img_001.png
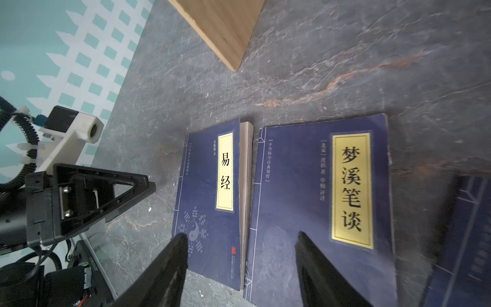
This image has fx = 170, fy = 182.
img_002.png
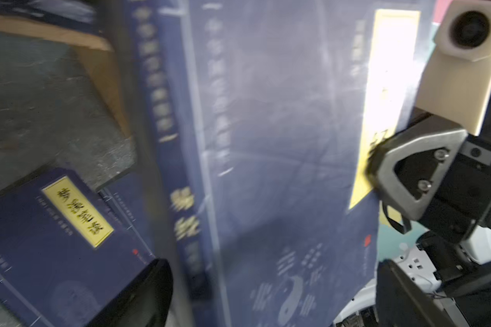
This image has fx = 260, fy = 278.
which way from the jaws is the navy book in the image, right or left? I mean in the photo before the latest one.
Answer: right
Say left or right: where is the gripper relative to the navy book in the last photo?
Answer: right
